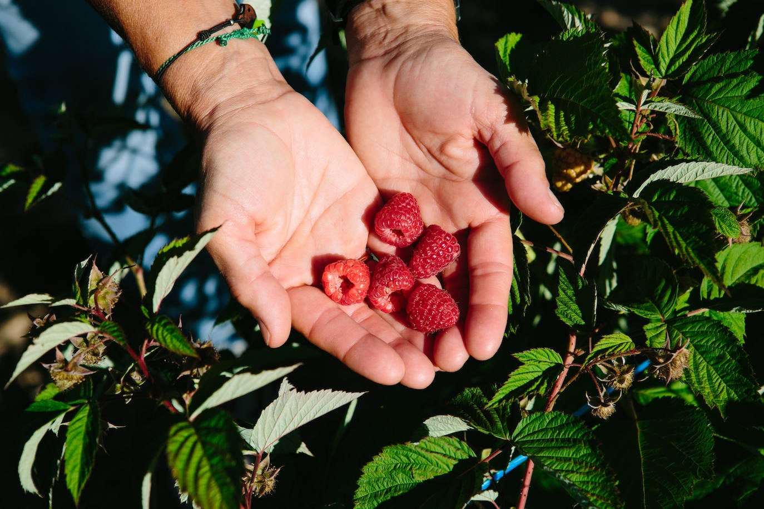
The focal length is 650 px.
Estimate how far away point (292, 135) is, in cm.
33.9
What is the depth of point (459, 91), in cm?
31.1
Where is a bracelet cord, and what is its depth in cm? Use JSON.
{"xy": [218, 38], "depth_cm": 35.6}
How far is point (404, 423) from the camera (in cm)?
29.9
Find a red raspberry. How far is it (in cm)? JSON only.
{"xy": [390, 284], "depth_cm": 32.9}
